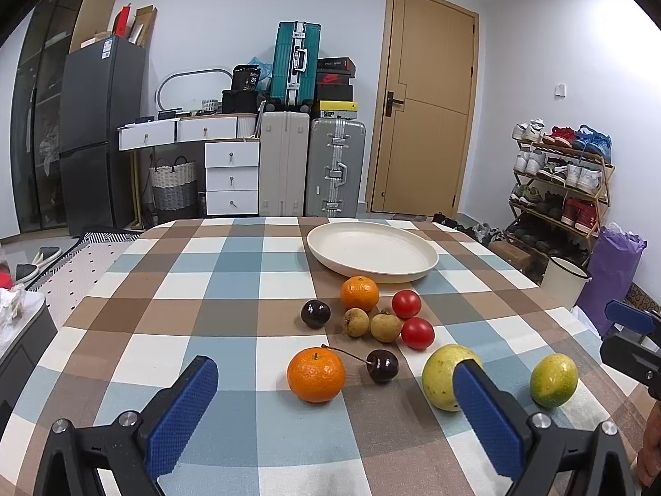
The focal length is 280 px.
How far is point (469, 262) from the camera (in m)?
0.460
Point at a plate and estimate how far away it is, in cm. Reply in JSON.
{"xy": [382, 253], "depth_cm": 44.4}
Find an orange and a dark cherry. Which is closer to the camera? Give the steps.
Orange: at (315, 373), depth ≈ 18.2 cm
Dark cherry: at (315, 313), depth ≈ 26.3 cm
Compare the depths: 18.2 < 26.3
Closer: orange
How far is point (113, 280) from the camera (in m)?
0.298
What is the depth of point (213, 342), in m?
0.235
